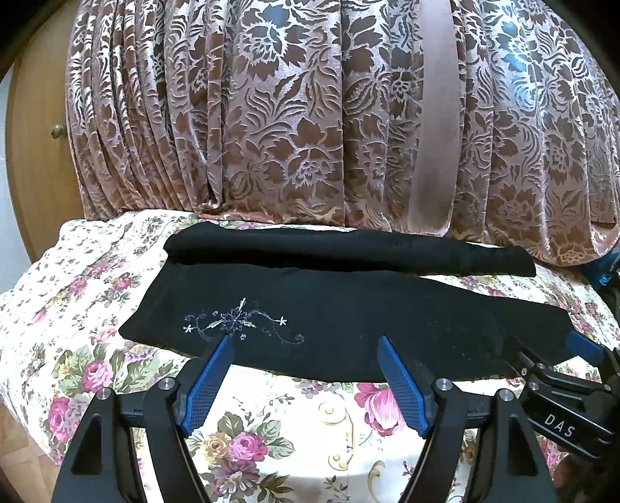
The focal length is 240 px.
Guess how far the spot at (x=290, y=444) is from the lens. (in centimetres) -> It's roughly 17.0 centimetres from the lens.
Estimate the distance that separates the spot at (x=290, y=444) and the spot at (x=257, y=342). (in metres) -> Somewhere around 0.124 metres.
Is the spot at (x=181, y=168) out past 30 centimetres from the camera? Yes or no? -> yes
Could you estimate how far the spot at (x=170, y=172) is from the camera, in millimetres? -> Looks like 490 millimetres.
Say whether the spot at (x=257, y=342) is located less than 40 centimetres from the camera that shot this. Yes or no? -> yes
